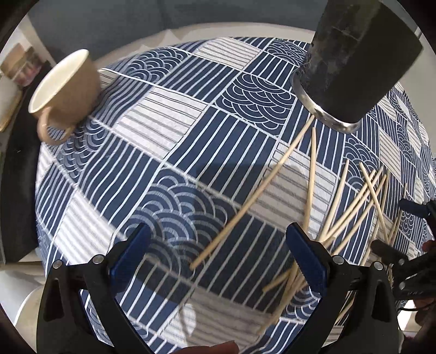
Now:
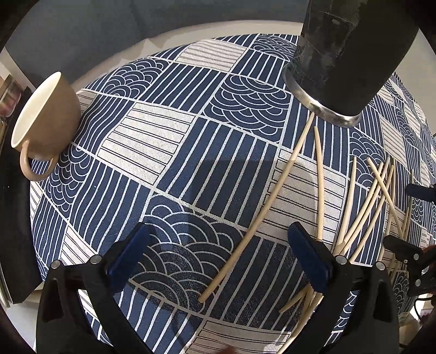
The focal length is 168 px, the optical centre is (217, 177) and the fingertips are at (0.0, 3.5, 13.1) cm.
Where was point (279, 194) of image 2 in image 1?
[273, 180]
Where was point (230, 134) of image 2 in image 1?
[236, 124]
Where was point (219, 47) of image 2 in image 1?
[236, 46]
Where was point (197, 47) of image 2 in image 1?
[215, 44]
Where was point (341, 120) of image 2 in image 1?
[339, 125]
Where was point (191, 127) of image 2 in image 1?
[203, 113]
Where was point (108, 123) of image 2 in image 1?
[127, 102]
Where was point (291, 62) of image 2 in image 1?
[300, 68]
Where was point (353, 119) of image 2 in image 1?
[351, 126]
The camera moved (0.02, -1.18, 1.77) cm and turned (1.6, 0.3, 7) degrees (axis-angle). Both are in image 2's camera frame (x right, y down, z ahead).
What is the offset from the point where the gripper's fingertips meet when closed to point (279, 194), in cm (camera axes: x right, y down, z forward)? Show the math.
Match in image 1: (273, 180)
Lens distortion: small
Without the rotation = (273, 180) rotated by (-1.6, -0.3, -7) degrees = (272, 178)
Disparity in y = 178 - 194 = -16 px
Pixels from centre = 178 - 177 = 1 px
Depth = (focal length · move down - pixels from centre · move ahead) / disparity = (168 · (-1.18) - 1 · 1.77) / (-16) = (-198.24 - 1.77) / (-16) = -200.01 / (-16) = 12.5 cm
Right of the camera ≈ 4.9 cm
Down from the camera ≈ 1.3 cm
From the fingertips = (right, down, depth) - fingertips = (4.9, 1.3, 12.5) - (0.0, 3.5, 13.1) = (4.9, -2.2, -0.6) cm
Between the fingers? no
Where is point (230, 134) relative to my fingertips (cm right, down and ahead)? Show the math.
Match in image 1: (236, 124)
Lens distortion: small
Without the rotation = (236, 124) rotated by (-1.6, -0.3, -7) degrees = (229, 127)
Disparity in y = 127 - 134 = -7 px, too small to triangulate
Estimated depth ≈ 13.6 cm
Right of the camera = (x - centre x) · depth / focal length = (230 - 217) · 13.6 / 168 = 1.1 cm
Down from the camera = (y - centre y) · depth / focal length = (134 - 177) · 13.6 / 168 = -3.5 cm
From the fingertips = (right, down, depth) - fingertips = (1.1, -3.5, 13.6) - (0.0, 3.5, 13.1) = (1.1, -7.0, 0.5) cm
Between the fingers? no
